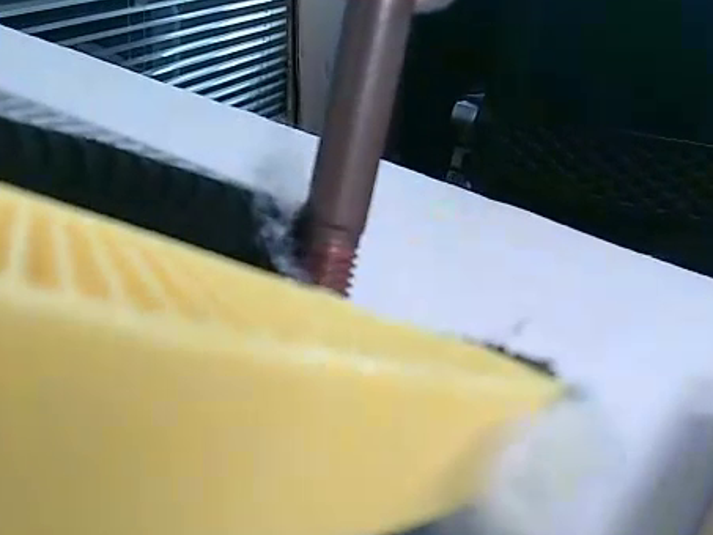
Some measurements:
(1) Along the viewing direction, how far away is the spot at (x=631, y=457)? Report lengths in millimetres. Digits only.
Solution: 297
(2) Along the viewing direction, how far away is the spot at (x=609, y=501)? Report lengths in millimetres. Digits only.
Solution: 273
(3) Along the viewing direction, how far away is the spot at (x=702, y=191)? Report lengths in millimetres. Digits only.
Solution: 738
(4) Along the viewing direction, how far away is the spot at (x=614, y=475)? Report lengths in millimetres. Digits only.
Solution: 286
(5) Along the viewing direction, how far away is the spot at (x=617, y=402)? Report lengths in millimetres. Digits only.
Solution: 326
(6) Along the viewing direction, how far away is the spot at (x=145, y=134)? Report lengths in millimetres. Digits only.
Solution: 488
